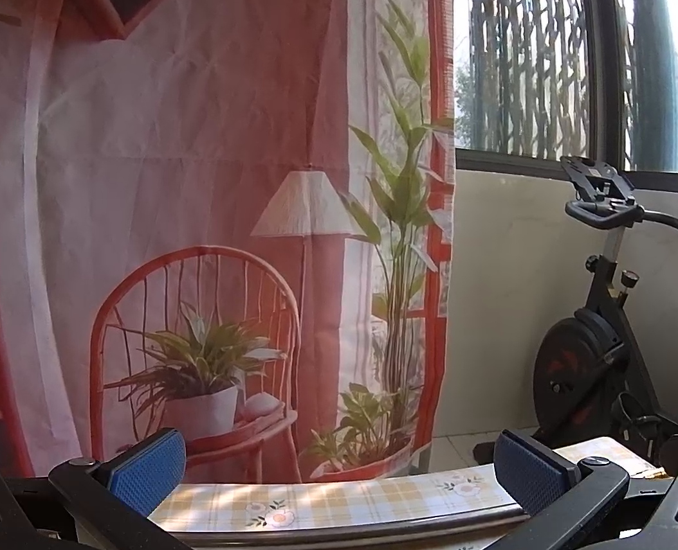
Question: What is the depth value of the spot at pixel (2, 99)? Answer in a sentence.
Answer: I'd estimate 49.8 cm.

Question: Any idea how far the spot at pixel (2, 99) is from the spot at pixel (93, 293)? Answer in a sentence.
Answer: I'd say 31.5 cm.

Question: Is the spot at pixel (653, 78) nearer to the point the photo was taken from than the spot at pixel (277, 489)? True or false?
Answer: False.

Question: how far away is the spot at pixel (244, 306) from the camera in this shot
Tell me briefly.
Answer: Looks like 82.2 cm.

Question: If I'm looking through this camera, how far away is the spot at pixel (359, 539)? Tell me briefly.
Answer: Somewhere near 49.2 cm.

Question: Answer this for the image: the spot at pixel (398, 119) closer to the camera than the spot at pixel (93, 293)? True or false?
Answer: False.

Question: how far between the spot at pixel (398, 119) and the spot at pixel (653, 78)
Answer in a sentence.
Answer: I'd say 123.2 cm.

